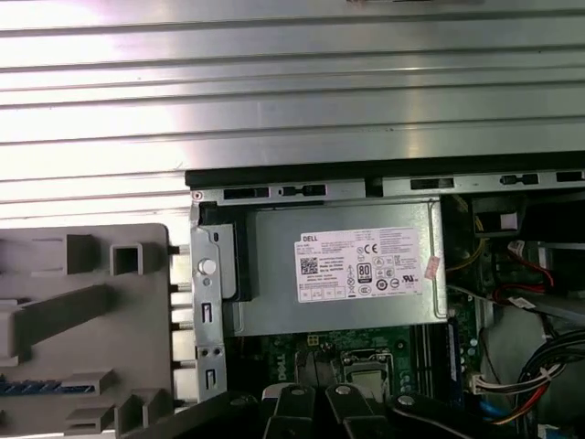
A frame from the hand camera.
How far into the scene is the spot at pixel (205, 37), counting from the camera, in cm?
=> 38.4 centimeters.
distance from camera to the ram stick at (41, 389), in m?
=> 0.345 meters.
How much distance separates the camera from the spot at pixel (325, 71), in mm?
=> 387 millimeters.
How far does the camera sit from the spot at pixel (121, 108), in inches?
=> 15.0 inches.
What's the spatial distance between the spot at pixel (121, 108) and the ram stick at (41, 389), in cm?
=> 29.0 centimeters.
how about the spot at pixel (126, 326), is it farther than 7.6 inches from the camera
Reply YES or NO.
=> YES.
